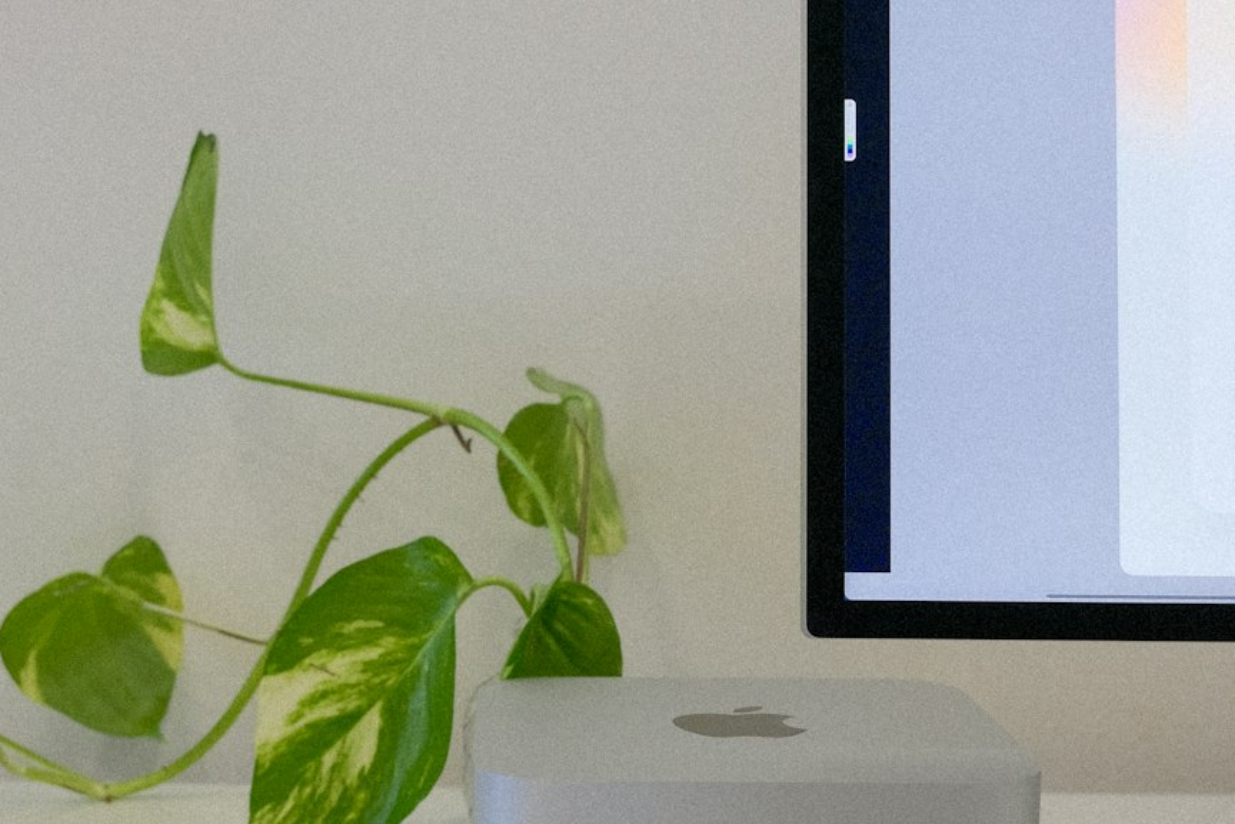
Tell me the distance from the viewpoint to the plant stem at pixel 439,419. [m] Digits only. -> 1.13
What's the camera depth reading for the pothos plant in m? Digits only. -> 1.00
